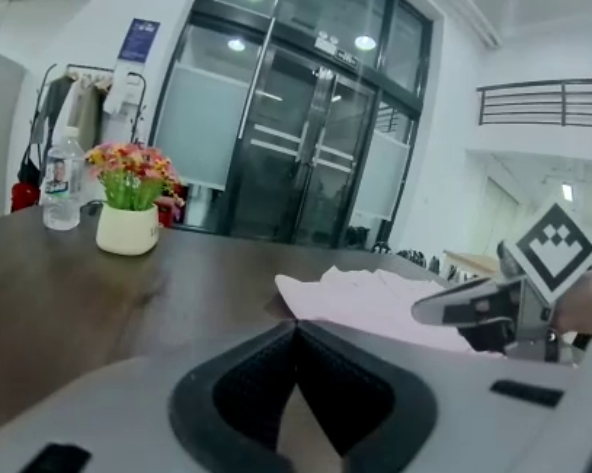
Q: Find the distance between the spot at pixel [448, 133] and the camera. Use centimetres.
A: 290.8 centimetres.
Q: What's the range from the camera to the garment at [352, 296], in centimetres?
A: 41.7 centimetres.
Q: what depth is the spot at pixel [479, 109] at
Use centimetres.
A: 296.4 centimetres.
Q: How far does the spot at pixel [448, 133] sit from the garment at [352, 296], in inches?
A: 151.8 inches.
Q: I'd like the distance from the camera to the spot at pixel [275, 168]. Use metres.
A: 2.469 metres.
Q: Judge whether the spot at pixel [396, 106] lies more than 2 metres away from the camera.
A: Yes.
